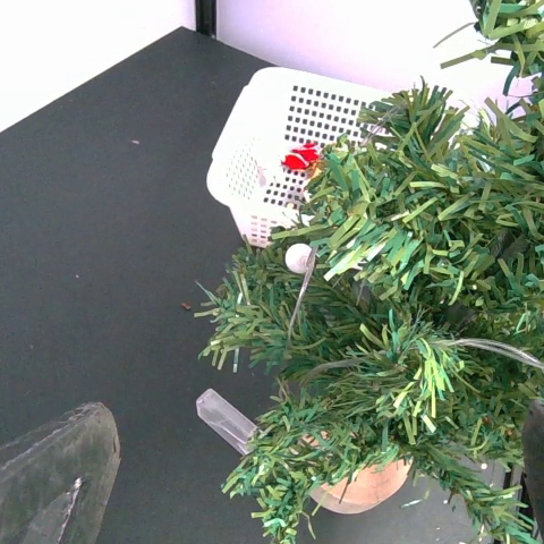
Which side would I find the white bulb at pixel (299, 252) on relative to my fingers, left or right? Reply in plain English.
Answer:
Measured against the claw, the white bulb at pixel (299, 252) lies left.
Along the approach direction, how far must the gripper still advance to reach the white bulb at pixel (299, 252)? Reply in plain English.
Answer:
Along where the gripper points, the separation between its tips and the white bulb at pixel (299, 252) is 141 millimeters.
